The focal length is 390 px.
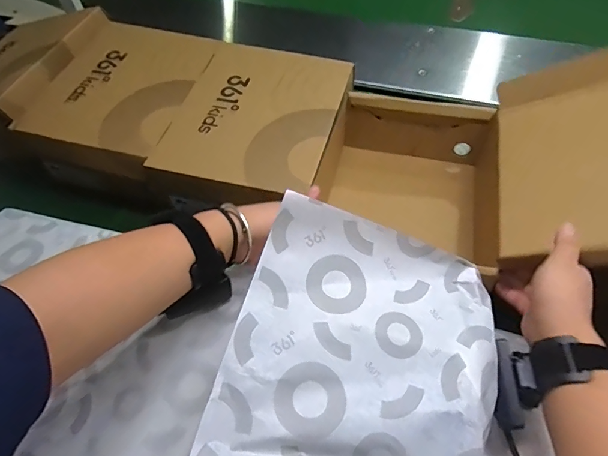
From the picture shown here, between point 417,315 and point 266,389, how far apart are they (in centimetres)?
12.8

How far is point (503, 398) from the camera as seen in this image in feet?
1.04

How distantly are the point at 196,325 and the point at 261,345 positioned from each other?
137 mm

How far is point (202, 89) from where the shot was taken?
1.967 ft

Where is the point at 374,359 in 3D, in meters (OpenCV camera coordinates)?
(0.052, 0.096, 0.285)

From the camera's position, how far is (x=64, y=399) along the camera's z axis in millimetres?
365

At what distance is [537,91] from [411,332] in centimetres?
42.1

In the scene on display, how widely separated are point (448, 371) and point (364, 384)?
0.206ft

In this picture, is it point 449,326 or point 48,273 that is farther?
point 449,326

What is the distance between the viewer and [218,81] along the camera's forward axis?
0.61 m

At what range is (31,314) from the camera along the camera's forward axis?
0.26 meters

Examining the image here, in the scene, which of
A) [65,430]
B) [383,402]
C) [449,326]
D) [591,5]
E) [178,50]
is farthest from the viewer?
[591,5]

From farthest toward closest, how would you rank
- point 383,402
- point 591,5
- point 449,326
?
1. point 591,5
2. point 449,326
3. point 383,402

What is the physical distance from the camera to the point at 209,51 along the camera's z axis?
644 mm

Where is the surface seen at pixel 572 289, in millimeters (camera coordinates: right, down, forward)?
(220, 50, 316)

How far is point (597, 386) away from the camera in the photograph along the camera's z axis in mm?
267

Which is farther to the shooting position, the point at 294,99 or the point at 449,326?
the point at 294,99

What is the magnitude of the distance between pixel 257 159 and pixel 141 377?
0.31m

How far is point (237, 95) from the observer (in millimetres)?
598

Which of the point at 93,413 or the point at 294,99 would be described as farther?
the point at 294,99

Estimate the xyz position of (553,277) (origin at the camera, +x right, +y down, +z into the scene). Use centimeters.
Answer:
(21.2, 4.2, 32.8)

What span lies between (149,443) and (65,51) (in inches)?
23.81

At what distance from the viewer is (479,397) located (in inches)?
10.79
